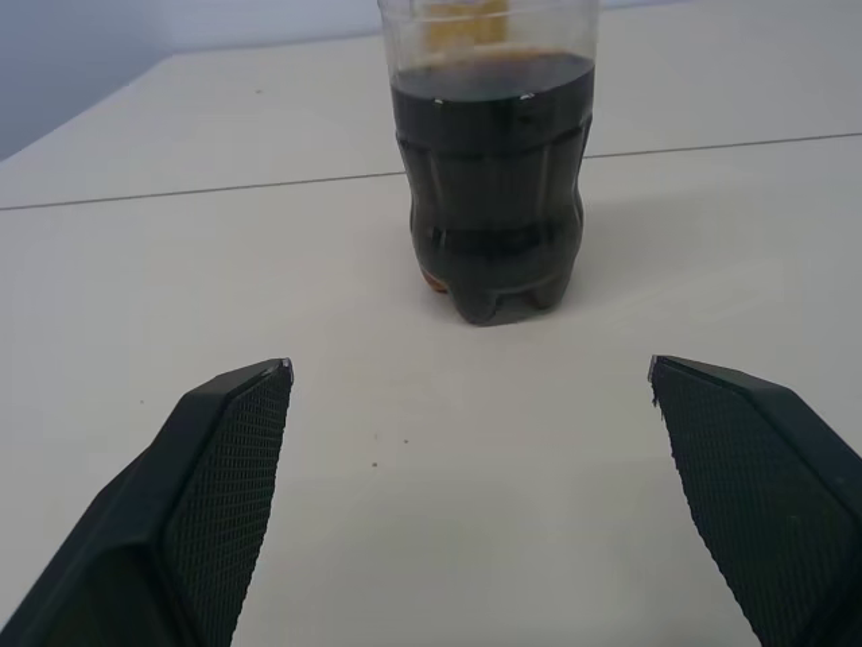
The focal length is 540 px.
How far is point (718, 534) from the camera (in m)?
0.080
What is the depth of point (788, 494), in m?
0.065
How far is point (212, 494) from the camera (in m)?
0.066
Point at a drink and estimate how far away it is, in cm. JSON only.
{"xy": [492, 124], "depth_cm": 14.8}
